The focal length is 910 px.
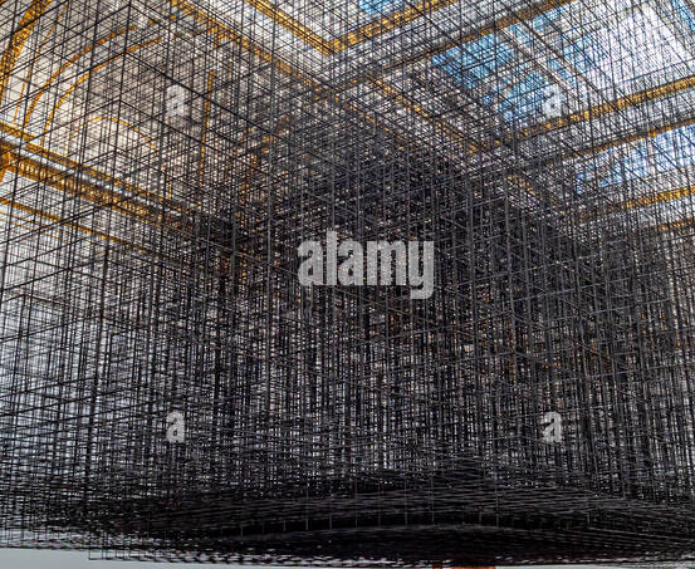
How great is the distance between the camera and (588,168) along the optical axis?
7339 millimetres

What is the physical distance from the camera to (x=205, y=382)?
646 cm

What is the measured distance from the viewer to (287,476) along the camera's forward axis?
5.71 metres

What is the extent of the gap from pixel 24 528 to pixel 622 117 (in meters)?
5.83

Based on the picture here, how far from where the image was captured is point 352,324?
6.47 m

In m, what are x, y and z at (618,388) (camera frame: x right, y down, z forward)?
(2.26, 0.87, 7.45)

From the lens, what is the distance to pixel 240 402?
7.23 m

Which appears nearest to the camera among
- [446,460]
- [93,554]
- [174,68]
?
[446,460]

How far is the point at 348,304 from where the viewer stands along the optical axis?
6872mm

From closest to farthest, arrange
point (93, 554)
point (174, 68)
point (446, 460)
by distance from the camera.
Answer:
point (446, 460) < point (174, 68) < point (93, 554)

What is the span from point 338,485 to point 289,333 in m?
1.68

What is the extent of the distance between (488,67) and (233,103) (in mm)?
1862

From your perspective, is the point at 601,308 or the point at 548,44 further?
the point at 601,308

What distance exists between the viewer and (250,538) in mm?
6745

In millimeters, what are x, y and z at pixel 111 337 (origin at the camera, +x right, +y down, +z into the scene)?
(-1676, 384, 6471)

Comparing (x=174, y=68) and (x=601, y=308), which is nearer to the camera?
(x=174, y=68)

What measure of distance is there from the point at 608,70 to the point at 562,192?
114 cm

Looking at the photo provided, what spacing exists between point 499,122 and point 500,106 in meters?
1.07

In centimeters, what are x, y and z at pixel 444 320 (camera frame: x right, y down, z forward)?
(69, 26, 637)

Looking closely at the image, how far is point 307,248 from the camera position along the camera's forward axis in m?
6.51

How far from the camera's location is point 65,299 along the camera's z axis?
257 inches

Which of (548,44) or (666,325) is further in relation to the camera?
(666,325)

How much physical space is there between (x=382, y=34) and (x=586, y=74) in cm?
180
